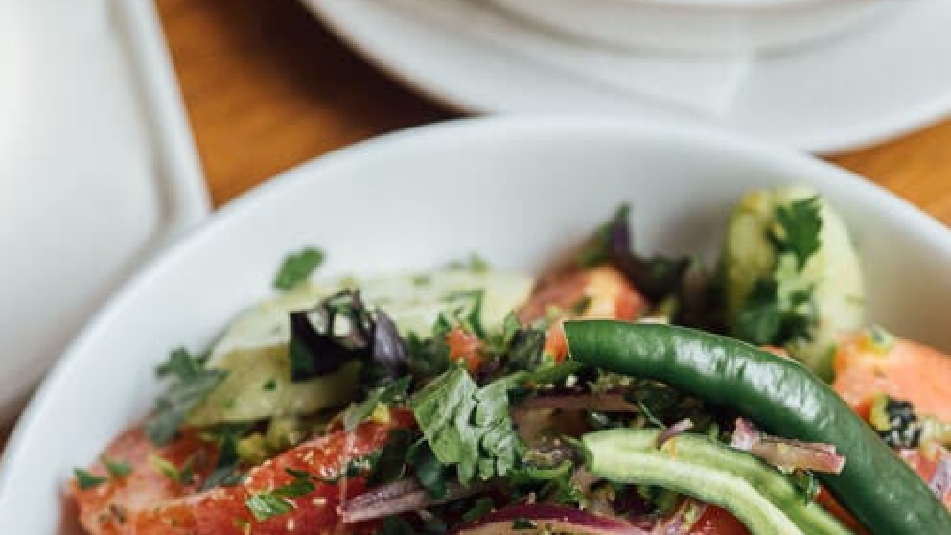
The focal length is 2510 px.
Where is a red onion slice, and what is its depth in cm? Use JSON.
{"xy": [526, 532], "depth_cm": 43.3}
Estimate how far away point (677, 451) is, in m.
0.43
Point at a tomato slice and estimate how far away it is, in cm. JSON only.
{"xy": [223, 514], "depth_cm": 45.7}
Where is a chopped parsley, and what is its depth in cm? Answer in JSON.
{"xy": [468, 424], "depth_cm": 44.1}
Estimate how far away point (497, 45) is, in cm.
57.7
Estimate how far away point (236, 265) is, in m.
0.51
